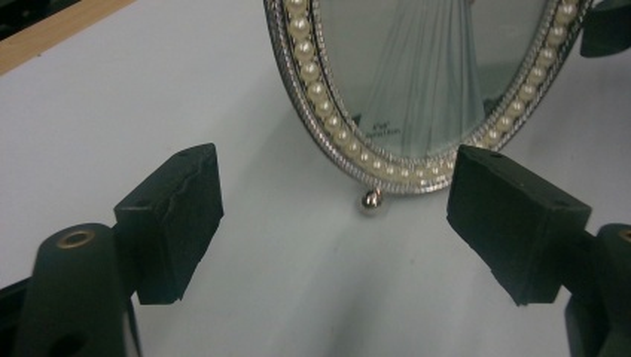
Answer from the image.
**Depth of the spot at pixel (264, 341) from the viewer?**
Its depth is about 0.132 m.

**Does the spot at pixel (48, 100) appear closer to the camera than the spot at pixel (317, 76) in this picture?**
Nope.

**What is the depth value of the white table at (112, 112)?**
About 0.221 m.

